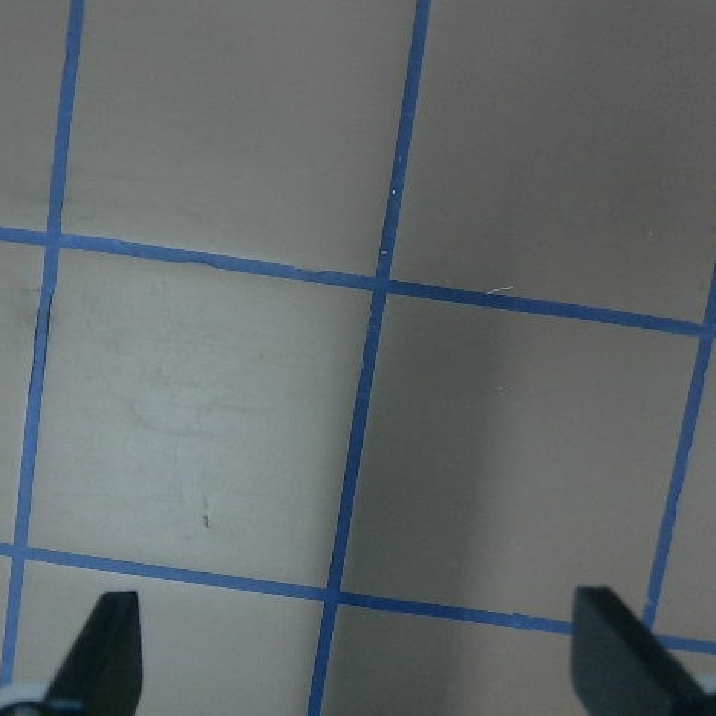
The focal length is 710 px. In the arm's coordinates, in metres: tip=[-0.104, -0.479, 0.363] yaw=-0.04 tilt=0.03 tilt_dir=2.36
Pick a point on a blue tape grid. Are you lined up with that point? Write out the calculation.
Blue tape grid: at (52, 240)
Spot straight below the gripper: (323, 385)
Error right in the picture: about -0.196 m
Error up in the picture: about 0.108 m
Picture right, in the arm's axes = (cos(yaw), sin(yaw)) = (cos(-0.04), sin(-0.04)) = (0.999, -0.040)
Picture up, in the arm's axes = (-sin(yaw), cos(yaw)) = (0.040, 0.999)
Move = error right * picture right + error up * picture up = -0.196 * (0.999, -0.040) + 0.108 * (0.040, 0.999) = (-0.191, 0.116) m
Target = tip + move = (-0.104, -0.479) + (-0.191, 0.116) = (-0.295, -0.363) m
Distance to move = sqrt((-0.191)^2 + 0.116^2) = 0.223 m
Lined up (within 0.02 m)? 0.223 >= 0.02, so no
